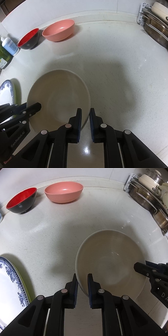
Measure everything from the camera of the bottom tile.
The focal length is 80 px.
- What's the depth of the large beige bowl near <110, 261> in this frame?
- 16 cm
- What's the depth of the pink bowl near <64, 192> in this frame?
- 22 cm
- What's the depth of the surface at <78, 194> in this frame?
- 19 cm
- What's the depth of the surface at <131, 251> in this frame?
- 13 cm
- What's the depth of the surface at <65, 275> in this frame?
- 14 cm
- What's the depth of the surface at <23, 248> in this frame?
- 15 cm
